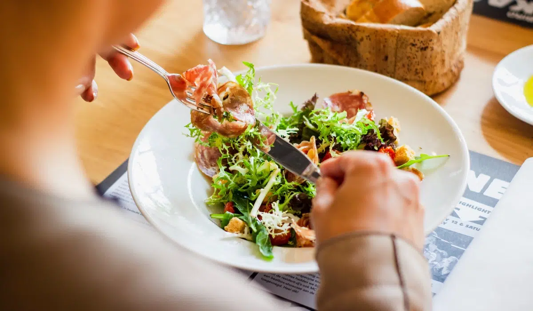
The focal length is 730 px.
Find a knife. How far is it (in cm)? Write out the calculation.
Location: (288, 155)
Edges: (256, 121), (317, 179)
Size in the image = sqrt((317 - 256)^2 + (179 - 121)^2) = 84 px
Actual size: about 7.1 cm
Depth = focal length * actual size / size in the image = 730 * 7.1 / 84 = 61.7 cm
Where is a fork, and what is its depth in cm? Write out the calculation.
Location: (167, 76)
Edges: (113, 45), (212, 112)
Size in the image = sqrt((212 - 113)^2 + (112 - 45)^2) = 120 px
Actual size: about 10.3 cm
Depth = focal length * actual size / size in the image = 730 * 10.3 / 120 = 62.7 cm
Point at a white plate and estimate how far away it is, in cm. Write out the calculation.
Location: (189, 189)
Edges: (133, 197), (455, 125)
Size in the image = sqrt((455 - 133)^2 + (197 - 125)^2) = 330 px
Actual size: about 30.3 cm
Depth = focal length * actual size / size in the image = 730 * 30.3 / 330 = 67.0 cm
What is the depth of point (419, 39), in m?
0.728
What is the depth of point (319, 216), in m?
0.479
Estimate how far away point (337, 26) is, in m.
0.759
